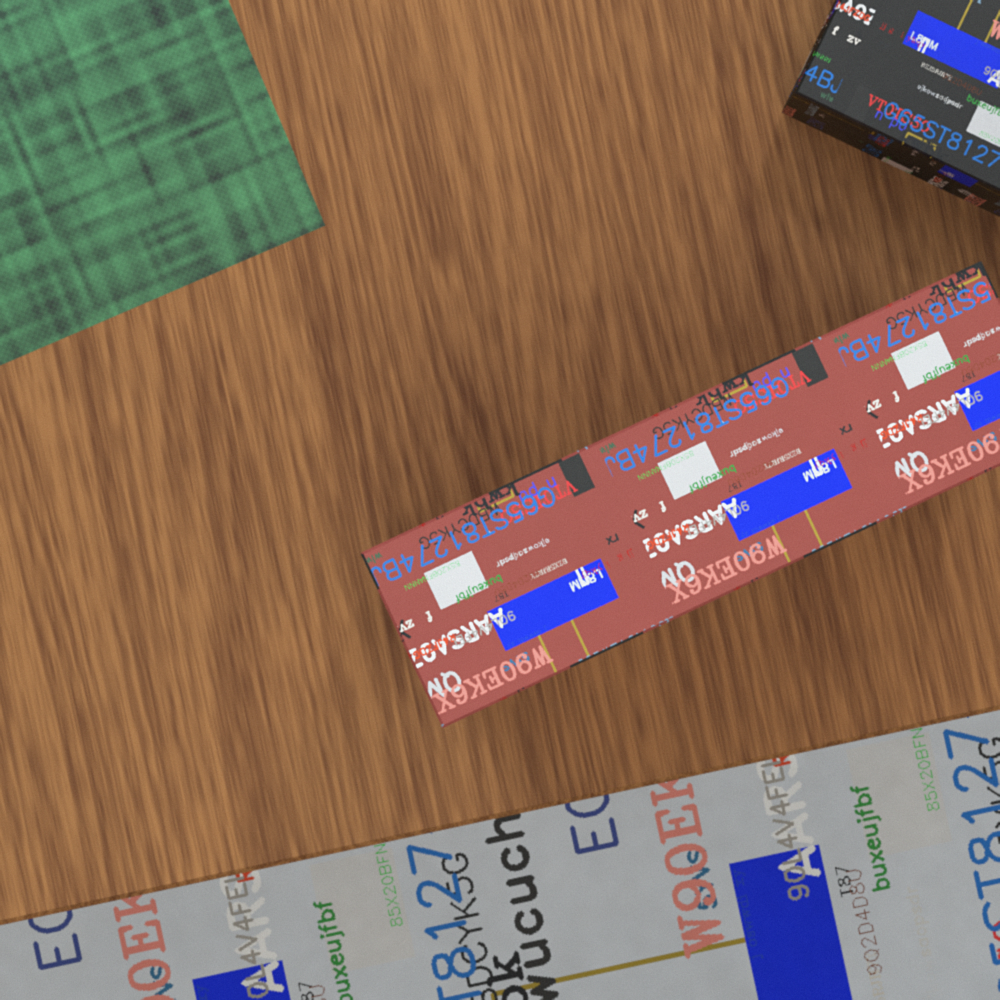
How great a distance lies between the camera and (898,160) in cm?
138.3

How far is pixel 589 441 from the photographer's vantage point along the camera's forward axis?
140.3 cm

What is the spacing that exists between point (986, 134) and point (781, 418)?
237 millimetres

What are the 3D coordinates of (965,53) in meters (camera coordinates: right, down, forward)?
(0.161, -0.154, 1.339)

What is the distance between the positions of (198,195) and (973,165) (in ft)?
0.921

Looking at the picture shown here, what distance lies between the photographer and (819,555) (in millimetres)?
1403

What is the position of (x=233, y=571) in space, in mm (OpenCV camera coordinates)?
(-97, 26, 1403)

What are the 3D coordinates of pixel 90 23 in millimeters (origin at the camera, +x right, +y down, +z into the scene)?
(-148, -173, 1404)

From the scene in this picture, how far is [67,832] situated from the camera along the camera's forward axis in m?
1.402

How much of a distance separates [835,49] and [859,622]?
0.211 metres

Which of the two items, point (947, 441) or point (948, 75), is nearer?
point (947, 441)

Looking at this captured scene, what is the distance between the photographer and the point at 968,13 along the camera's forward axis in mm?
1339

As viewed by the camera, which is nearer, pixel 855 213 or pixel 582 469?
pixel 582 469

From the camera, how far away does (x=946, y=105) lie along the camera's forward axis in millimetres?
1339

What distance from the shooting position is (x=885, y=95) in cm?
133.9

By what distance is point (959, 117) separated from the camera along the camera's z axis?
133.9 cm

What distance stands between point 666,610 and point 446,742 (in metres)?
0.275

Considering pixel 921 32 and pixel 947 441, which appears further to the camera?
pixel 921 32

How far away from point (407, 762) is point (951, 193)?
11.22 inches

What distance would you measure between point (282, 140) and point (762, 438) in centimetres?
32.5

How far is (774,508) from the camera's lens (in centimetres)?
114.2
